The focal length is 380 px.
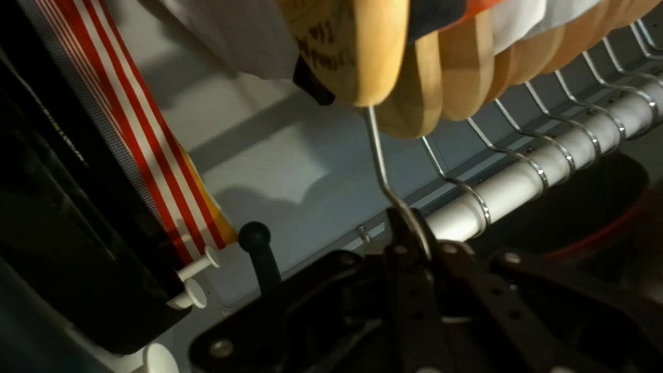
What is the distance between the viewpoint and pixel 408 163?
1.700 feet

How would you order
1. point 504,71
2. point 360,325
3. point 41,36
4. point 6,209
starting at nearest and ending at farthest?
point 360,325 → point 6,209 → point 504,71 → point 41,36

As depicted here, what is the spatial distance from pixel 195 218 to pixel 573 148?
0.913 ft

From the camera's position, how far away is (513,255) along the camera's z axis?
119mm

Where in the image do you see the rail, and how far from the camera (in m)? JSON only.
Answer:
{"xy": [510, 194], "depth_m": 0.229}

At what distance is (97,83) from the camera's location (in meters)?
0.292

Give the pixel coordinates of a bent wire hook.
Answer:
[384,182]

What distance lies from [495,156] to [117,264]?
0.449 m

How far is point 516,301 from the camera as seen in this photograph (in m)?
0.092

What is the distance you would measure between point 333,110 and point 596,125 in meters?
0.308

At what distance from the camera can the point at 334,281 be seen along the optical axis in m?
0.108

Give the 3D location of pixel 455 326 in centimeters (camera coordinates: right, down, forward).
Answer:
(3.0, 3.4, 9.3)

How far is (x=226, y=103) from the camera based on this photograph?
45.3 centimetres

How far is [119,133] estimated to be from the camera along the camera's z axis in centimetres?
29.2

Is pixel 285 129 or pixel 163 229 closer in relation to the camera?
pixel 163 229

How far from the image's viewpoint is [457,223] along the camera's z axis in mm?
227

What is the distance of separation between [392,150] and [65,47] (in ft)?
1.194

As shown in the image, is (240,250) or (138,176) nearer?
(138,176)

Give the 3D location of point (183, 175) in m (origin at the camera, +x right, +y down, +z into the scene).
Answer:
(-0.125, -0.011, 0.314)
